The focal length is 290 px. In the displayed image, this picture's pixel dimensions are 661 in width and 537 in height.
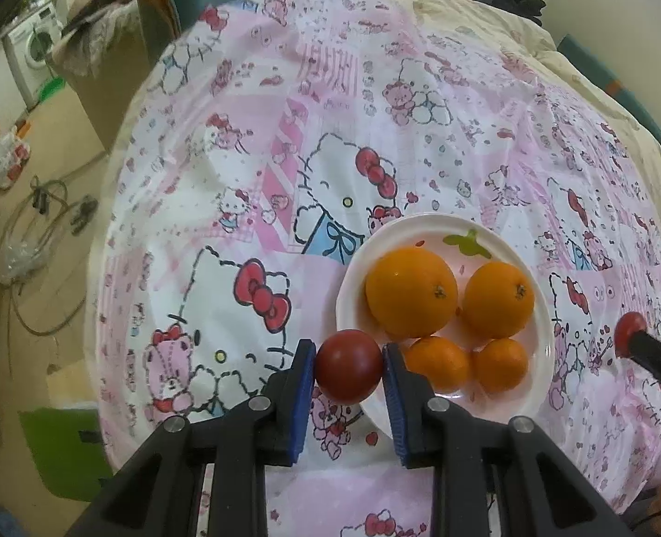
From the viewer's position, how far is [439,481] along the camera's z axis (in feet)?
0.155

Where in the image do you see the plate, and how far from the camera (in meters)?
(543, 393), 0.169 meters

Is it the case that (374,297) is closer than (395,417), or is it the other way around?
(395,417)

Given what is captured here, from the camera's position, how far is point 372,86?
0.306 meters

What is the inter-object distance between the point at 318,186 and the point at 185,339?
0.153 m

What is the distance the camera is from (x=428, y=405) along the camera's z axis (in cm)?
7.2

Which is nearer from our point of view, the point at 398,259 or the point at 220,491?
the point at 220,491

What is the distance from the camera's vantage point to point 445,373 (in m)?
0.159

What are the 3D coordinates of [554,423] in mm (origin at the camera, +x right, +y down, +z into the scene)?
(210, 146, 178)

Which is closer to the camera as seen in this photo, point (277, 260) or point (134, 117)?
point (277, 260)

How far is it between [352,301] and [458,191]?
169mm

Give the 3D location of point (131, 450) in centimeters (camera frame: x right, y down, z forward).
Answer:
(-14.0, 12.2, 13.1)

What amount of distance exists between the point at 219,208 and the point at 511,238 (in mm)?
273

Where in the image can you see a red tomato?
[348,366]

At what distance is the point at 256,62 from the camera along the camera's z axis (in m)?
0.270

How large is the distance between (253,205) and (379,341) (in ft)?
0.431

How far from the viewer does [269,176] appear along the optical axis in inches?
8.39

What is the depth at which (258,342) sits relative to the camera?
16.6 centimetres

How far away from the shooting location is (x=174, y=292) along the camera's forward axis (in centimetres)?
16.8
